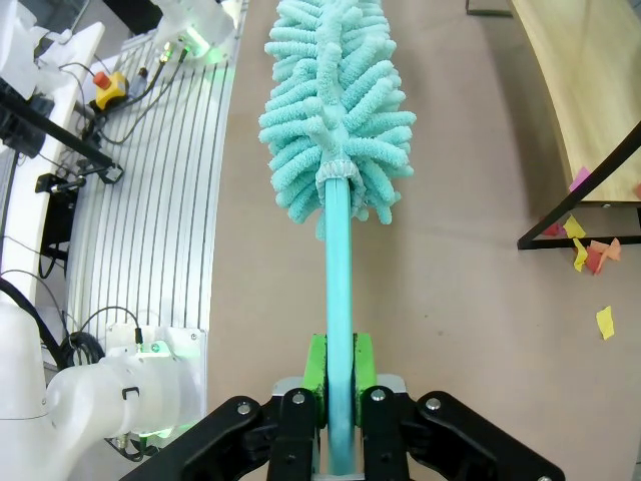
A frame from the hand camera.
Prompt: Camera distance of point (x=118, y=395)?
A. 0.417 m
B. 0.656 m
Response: A.

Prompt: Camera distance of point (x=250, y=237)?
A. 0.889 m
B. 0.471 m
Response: B.

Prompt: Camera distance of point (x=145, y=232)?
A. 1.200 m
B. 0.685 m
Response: B.

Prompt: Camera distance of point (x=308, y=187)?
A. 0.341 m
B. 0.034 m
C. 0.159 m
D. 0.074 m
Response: C.

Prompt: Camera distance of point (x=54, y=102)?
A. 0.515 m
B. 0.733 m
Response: B.

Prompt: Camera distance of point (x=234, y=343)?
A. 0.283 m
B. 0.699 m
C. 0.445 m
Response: C.

